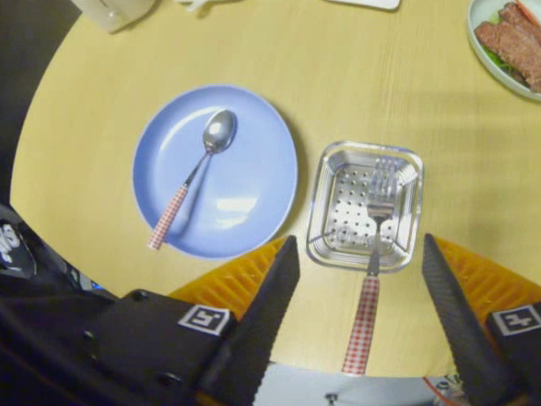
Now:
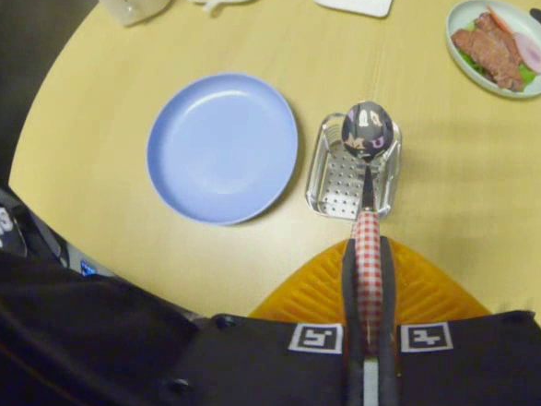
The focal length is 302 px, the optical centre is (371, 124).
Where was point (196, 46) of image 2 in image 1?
[184, 51]
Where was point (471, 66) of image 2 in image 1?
[498, 66]
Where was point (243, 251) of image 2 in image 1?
hidden
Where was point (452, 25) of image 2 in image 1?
[474, 17]
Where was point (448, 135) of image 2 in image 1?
[475, 148]
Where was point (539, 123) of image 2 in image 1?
out of view
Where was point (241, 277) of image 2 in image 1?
hidden
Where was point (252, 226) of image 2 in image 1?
hidden
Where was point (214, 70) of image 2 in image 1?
[203, 78]
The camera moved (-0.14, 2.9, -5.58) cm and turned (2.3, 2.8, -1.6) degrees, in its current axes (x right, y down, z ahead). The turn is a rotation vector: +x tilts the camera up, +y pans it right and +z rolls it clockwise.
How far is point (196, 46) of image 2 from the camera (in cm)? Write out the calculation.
In image 1: (184, 51)
Lens distortion: too large to triangulate
Estimated depth ≈ 39.7 cm
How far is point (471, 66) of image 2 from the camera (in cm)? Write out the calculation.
In image 1: (498, 66)
Lens distortion: too large to triangulate
Estimated depth ≈ 39.3 cm
